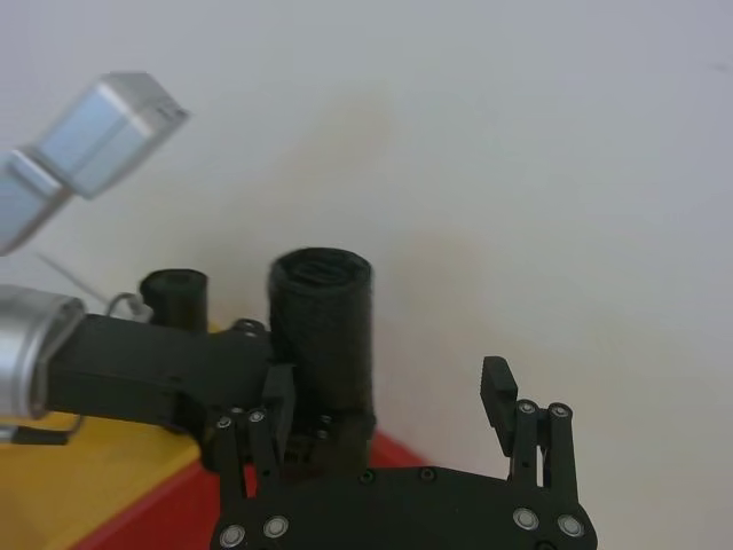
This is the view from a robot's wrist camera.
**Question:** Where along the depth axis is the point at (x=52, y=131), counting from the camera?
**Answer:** 0.15 meters

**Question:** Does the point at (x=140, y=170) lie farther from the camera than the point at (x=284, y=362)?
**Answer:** Yes

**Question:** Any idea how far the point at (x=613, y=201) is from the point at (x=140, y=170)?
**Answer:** 0.46 meters

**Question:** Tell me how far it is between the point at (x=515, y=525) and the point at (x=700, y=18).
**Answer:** 0.23 meters

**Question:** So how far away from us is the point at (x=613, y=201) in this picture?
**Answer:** 0.24 meters

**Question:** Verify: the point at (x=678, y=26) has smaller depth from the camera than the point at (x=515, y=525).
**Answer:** No

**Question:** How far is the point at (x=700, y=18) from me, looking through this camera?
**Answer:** 0.20 meters

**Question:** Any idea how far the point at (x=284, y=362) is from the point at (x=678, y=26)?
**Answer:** 0.24 meters

